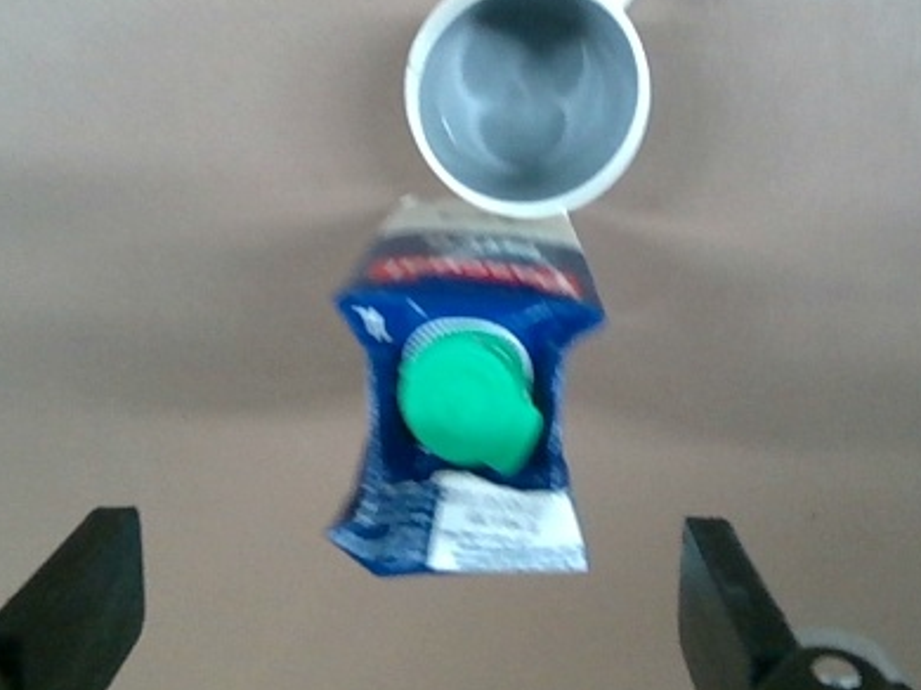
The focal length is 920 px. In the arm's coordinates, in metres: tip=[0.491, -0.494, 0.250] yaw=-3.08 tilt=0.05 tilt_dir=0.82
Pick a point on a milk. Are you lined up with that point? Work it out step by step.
Milk: at (468, 419)
Spot straight below the gripper: (440, 426)
Offset right in the picture ≈ 0.007 m
Offset up in the picture ≈ 0.002 m
Picture right, in the arm's axes = (cos(yaw), sin(yaw)) = (cos(-3.08), sin(-3.08)) = (-0.998, -0.062)
Picture up, in the arm's axes = (-sin(yaw), cos(yaw)) = (0.062, -0.998)
Move = offset right · picture right + offset up · picture up = 0.007 · (-0.998, -0.062) + 0.002 · (0.062, -0.998) = (-0.007, -0.002) m
New position = tip + move = (0.491, -0.494) + (-0.007, -0.002) = (0.484, -0.496) m
Distance to move = √((-0.007)² + (-0.002)²) = 0.007 m
Lined up (within 0.02 m)? 0.007 < 0.02, so yes
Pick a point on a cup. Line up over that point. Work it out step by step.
Cup: at (527, 90)
Spot straight below the gripper: (440, 426)
Offset right in the picture ≈ 0.028 m
Offset up in the picture ≈ 0.088 m
Picture right, in the arm's axes = (cos(yaw), sin(yaw)) = (cos(-3.08), sin(-3.08)) = (-0.998, -0.062)
Picture up, in the arm's axes = (-sin(yaw), cos(yaw)) = (0.062, -0.998)
Move = offset right · picture right + offset up · picture up = 0.028 · (-0.998, -0.062) + 0.088 · (0.062, -0.998) = (-0.022, -0.090) m
New position = tip + move = (0.491, -0.494) + (-0.022, -0.090) = (0.469, -0.584) m
Distance to move = √((-0.022)² + (-0.090)²) = 0.093 m
Lined up to begin with (within 0.02 m)? 0.093 ≥ 0.02, so no
